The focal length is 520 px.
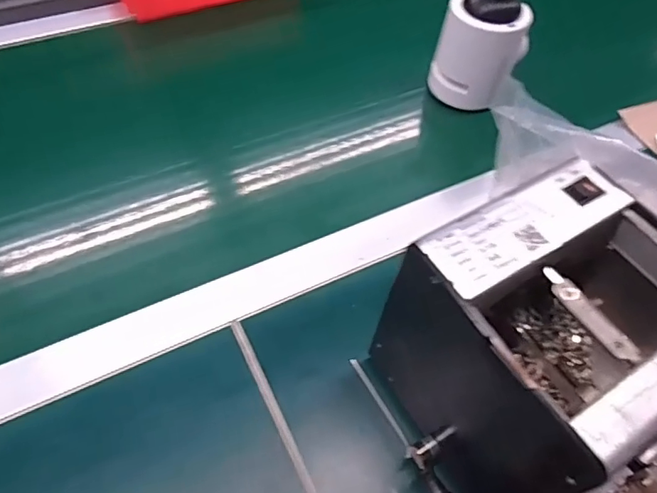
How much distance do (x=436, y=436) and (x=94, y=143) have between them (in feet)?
3.154

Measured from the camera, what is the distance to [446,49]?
1.702 feet

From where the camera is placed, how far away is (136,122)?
108.9 centimetres

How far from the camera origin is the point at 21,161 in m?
0.959

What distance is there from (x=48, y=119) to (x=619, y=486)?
1048mm

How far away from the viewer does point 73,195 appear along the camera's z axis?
1.048 metres

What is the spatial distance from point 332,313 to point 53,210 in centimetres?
83.8

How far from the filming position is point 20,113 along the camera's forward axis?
3.070ft

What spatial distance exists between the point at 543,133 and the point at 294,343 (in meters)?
0.218

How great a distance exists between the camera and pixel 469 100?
533mm

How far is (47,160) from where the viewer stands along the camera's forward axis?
3.265 feet

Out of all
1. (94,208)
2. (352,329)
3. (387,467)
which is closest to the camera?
(387,467)

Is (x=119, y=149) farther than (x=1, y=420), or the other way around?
(x=119, y=149)

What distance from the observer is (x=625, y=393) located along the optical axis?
0.222 m

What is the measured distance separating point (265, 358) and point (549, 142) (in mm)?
234

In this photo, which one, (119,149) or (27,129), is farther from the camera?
(119,149)

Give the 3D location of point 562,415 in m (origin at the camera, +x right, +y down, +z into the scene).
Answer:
(0.094, 0.067, 0.218)

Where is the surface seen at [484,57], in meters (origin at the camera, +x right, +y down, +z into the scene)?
(0.150, -0.181, 0.494)

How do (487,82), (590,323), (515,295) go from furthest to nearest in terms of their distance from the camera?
(487,82) → (515,295) → (590,323)

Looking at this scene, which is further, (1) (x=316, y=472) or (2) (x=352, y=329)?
(2) (x=352, y=329)

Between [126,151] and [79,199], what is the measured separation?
0.455ft

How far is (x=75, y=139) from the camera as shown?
3.360 ft

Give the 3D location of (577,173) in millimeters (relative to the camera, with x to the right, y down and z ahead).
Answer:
(137, -41, 290)
